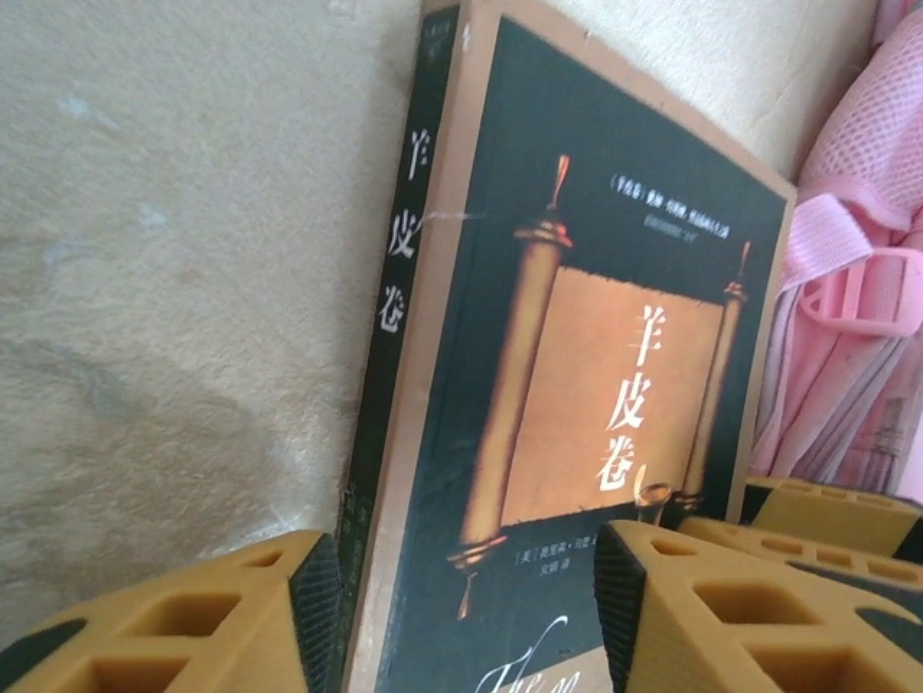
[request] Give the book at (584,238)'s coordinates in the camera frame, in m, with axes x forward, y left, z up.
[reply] [0.116, -0.026, 0.022]
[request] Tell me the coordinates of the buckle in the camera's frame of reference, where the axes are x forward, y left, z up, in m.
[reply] [0.212, -0.158, 0.019]
